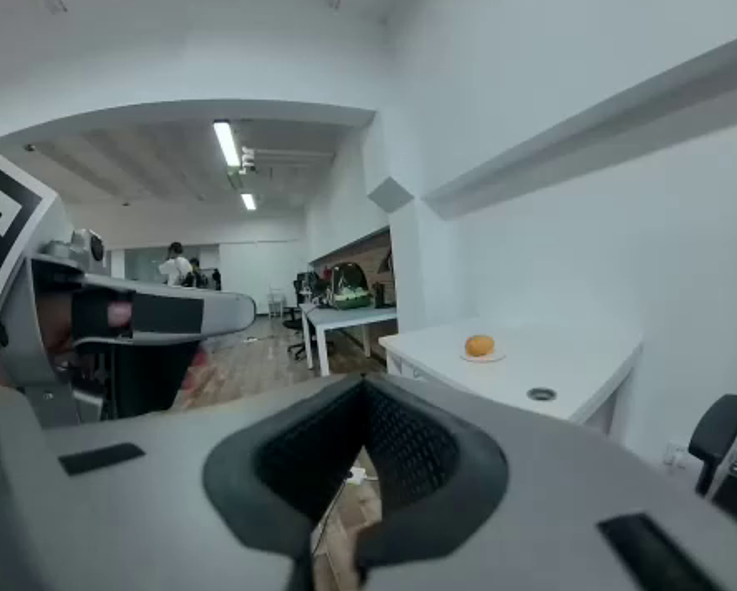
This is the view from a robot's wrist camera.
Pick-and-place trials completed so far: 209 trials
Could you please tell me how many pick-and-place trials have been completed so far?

So far, 209 trials have been completed.

Distance between the shallow white plate at [493, 357] and the spot at [430, 299] please
Answer in meters. Number only.

0.77

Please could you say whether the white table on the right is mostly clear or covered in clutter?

The white table on the right is mostly clear.

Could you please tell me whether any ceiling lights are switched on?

Yes, there are lit ceiling lights in the room.

So how far away from us is the spot at [251, 248] in this picture, in meters? Number only.

5.80

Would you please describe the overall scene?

This is an indoor workspace with white walls and a wood-look floor, seen from behind a gripper. A white table on the right holds an orange, round item on a white plate, and another table farther back has several things on it. People can be seen in the background on the left.

